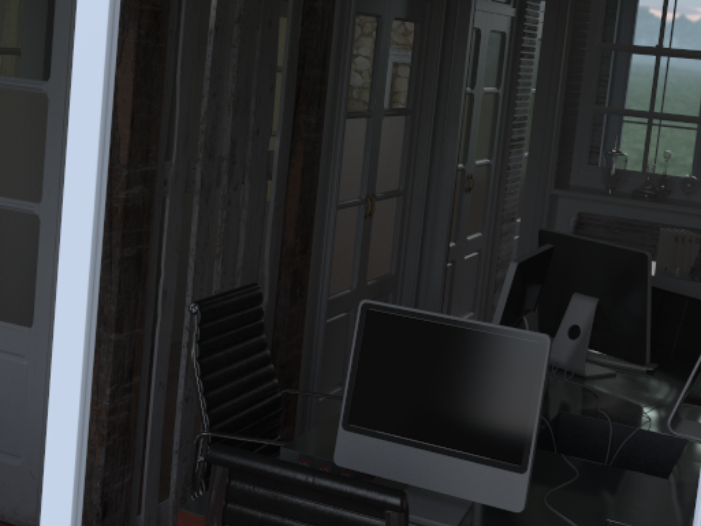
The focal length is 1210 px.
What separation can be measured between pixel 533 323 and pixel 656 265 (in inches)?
94.7

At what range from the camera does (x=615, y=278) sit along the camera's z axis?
438 cm

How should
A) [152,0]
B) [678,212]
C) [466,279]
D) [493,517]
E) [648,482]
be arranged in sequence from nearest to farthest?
[493,517] < [648,482] < [152,0] < [678,212] < [466,279]

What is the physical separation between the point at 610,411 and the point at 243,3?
6.19 feet

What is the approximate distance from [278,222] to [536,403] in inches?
85.1

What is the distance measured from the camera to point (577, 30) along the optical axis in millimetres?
6064

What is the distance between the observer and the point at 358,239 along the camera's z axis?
5.73 meters

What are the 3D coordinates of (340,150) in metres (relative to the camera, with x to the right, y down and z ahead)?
(-0.04, -0.48, 5.16)

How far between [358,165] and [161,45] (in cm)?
195

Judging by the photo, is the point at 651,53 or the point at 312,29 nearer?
the point at 312,29

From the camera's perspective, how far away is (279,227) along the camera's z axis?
16.0 ft

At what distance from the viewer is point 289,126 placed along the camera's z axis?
15.8 feet

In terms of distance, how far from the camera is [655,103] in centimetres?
622

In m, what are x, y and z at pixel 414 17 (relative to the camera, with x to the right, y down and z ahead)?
(0.32, -1.21, 5.90)

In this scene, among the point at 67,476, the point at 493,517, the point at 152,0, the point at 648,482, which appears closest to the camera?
the point at 67,476

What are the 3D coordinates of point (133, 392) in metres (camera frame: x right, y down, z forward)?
(-0.71, 0.42, 3.96)

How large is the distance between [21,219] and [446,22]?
110 inches

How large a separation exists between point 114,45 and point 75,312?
12 centimetres

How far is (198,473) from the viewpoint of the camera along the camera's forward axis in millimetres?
3706

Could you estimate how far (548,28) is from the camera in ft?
19.8

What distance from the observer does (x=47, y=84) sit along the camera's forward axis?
162 inches

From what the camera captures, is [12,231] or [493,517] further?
[12,231]
